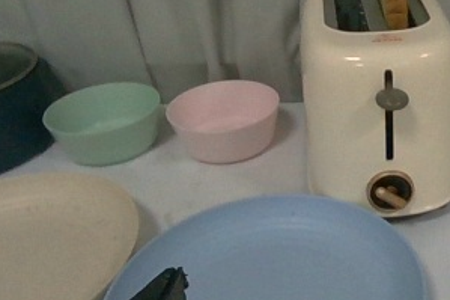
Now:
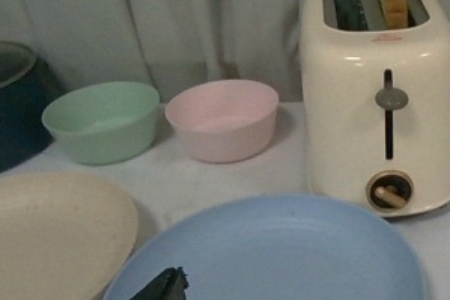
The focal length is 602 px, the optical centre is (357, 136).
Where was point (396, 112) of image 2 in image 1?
[396, 112]
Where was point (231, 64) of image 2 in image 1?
[231, 64]
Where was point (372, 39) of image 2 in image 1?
[372, 40]
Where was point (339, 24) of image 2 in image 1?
[339, 25]
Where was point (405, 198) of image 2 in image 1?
[406, 198]
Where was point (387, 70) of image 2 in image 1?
[387, 70]
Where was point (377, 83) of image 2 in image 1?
[377, 84]
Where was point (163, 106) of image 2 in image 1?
[164, 107]
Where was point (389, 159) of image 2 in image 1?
[389, 159]
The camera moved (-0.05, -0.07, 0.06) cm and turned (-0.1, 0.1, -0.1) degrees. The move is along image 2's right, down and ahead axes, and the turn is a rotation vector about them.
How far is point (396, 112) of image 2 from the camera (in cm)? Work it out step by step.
In image 1: (396, 112)
Lens distortion: small
Without the rotation = (396, 112) rotated by (0.1, -0.1, 0.1) degrees = (395, 111)
Disparity in x = 395 - 396 = -1 px, too small to triangulate
Depth ≈ 47.1 cm
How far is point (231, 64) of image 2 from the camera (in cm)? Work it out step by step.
In image 1: (231, 64)
Lens distortion: small
Without the rotation = (231, 64) rotated by (0.1, -0.1, 0.1) degrees = (230, 63)
Disparity in x = 230 - 231 = -1 px, too small to triangulate
Depth ≈ 69.9 cm
